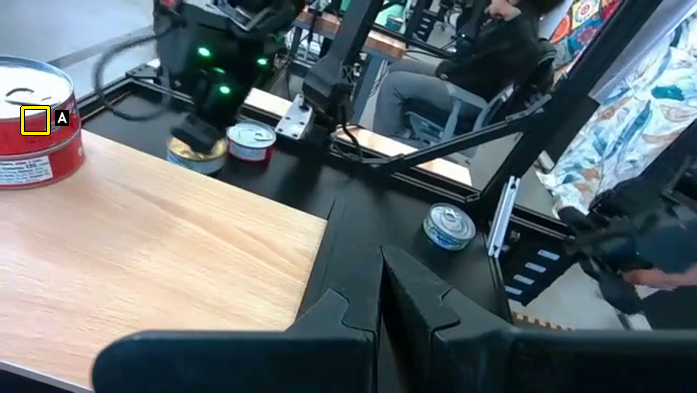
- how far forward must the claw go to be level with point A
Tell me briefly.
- Still 153 mm.
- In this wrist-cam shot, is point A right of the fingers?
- No
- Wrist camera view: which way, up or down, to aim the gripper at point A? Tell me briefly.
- Needs to go up.
